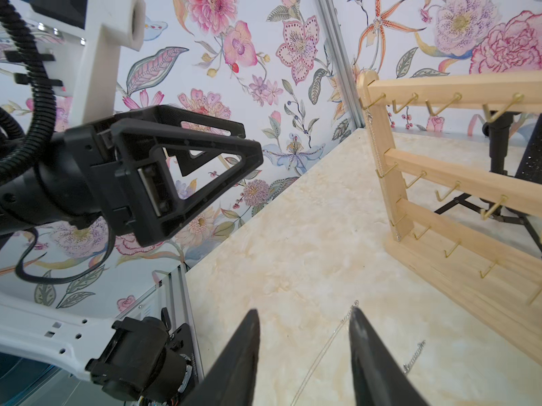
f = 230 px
> What lateral offset do the fingertips have to make up to be aligned with the pale wooden jewelry display stand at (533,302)? No need to be exact.
Best guess: 273 mm right.
> Along the approach vector, what's the offset from the TCP to the pale wooden jewelry display stand? No need to be exact.
Around 129 mm forward.
